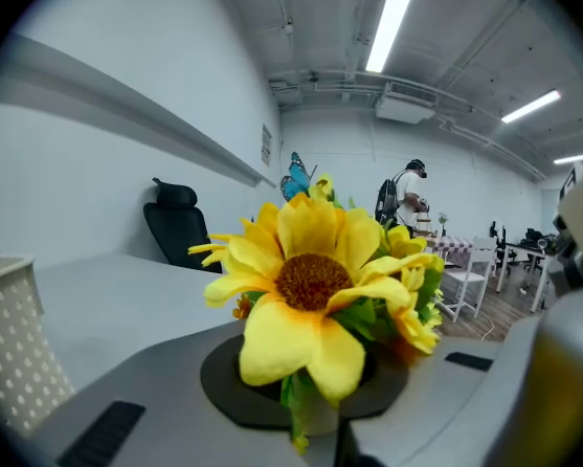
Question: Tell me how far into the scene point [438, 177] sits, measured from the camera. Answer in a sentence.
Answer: Point [438, 177] sits 7.5 ft from the camera.

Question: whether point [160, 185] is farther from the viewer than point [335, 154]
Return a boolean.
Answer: false

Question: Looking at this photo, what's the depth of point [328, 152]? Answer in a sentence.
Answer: Point [328, 152] appears at a camera distance of 8.4 ft.

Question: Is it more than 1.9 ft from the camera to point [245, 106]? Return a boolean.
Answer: true

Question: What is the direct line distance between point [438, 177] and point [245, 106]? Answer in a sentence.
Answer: The 3D distance between point [438, 177] and point [245, 106] comes to 11.2 ft.

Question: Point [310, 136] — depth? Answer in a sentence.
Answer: The camera depth at point [310, 136] is 8.5 ft.

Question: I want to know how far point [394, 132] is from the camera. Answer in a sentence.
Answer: Point [394, 132] is at a depth of 7.6 ft.

